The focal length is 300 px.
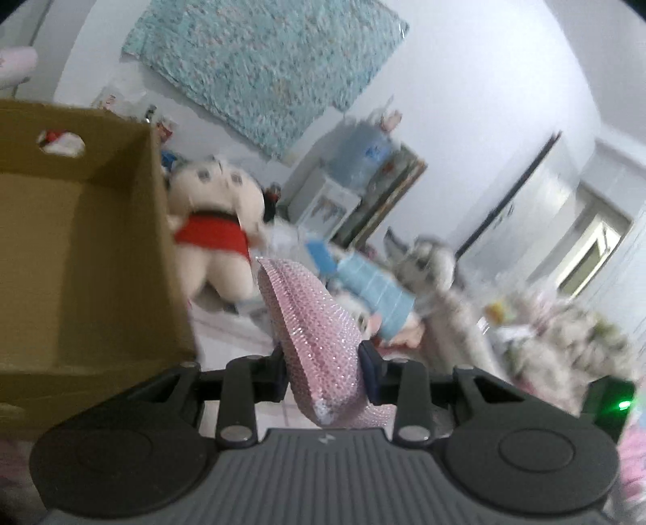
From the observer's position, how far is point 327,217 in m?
1.737

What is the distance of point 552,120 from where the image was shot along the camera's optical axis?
1721 mm

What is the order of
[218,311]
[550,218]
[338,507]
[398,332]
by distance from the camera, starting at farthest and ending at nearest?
[550,218] > [398,332] > [218,311] > [338,507]

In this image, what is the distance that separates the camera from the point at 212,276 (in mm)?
298

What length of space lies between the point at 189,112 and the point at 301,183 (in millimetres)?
809

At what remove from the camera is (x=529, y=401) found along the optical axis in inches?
2.49

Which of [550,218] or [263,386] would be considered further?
[550,218]

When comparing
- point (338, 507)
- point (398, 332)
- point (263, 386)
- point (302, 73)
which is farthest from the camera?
point (302, 73)

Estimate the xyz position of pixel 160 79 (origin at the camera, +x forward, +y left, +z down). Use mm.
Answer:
(1196, 891, -1072)

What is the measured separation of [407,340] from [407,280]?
0.194 m

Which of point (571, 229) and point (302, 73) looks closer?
point (302, 73)

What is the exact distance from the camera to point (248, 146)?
1.581m

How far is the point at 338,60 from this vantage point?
1.363m

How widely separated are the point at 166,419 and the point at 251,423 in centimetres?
2.1

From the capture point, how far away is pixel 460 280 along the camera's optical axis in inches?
24.66

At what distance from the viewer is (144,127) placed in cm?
33.1

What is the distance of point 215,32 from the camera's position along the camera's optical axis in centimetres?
111.6

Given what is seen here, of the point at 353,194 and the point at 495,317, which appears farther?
the point at 353,194

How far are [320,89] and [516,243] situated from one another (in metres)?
2.097

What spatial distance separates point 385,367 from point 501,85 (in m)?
2.321

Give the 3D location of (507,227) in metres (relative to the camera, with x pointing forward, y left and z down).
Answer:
(2.183, -1.535, -0.422)

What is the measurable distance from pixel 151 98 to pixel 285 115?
0.785 meters

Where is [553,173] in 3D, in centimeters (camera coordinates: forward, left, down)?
(194.8, -198.4, -90.5)
